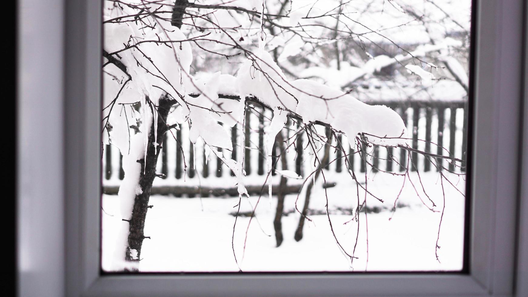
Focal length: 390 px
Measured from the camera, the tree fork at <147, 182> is 3.05 metres away.
